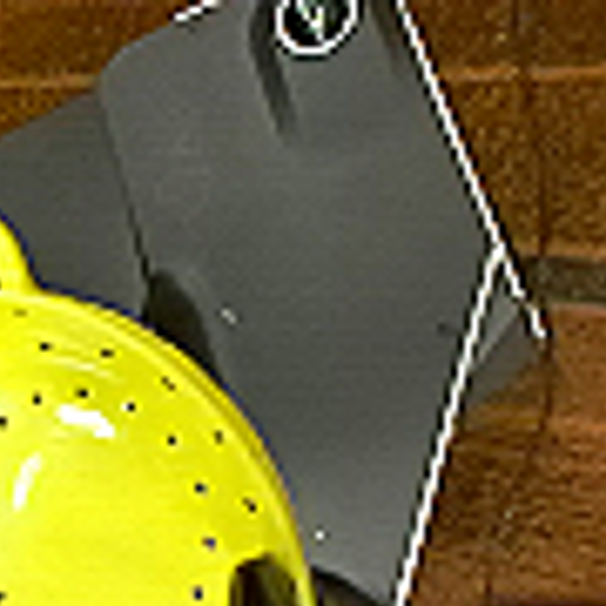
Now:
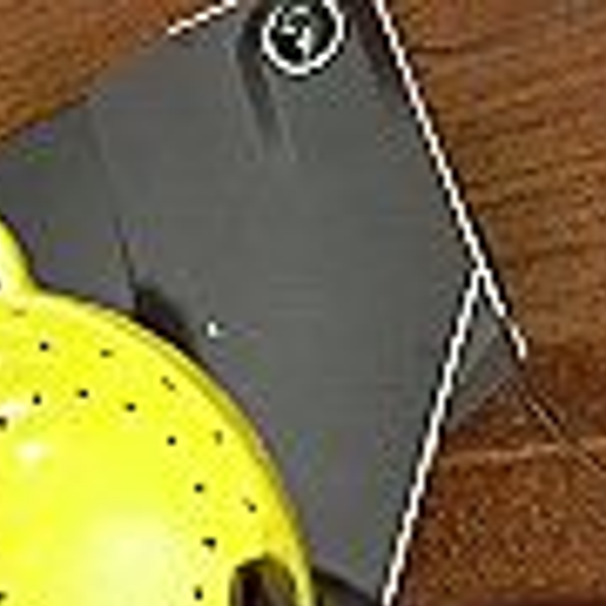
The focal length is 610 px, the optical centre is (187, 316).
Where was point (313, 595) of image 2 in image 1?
on the gripper
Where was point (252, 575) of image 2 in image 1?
on the gripper
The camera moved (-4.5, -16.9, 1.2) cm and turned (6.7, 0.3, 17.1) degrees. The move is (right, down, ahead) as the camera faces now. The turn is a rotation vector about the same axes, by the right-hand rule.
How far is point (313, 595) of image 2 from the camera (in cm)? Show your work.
Same point in image 1: it moves with the camera, so can't triangulate
Estimated depth: about 10.1 cm
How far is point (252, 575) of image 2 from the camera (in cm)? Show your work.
Same point in image 1: it moves with the camera, so can't triangulate
Estimated depth: about 10.9 cm
